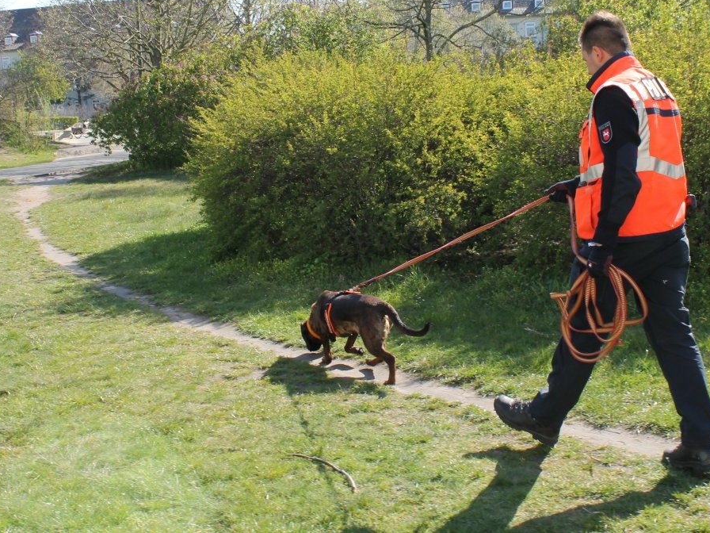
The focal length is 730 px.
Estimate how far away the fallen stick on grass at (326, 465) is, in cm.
416.0
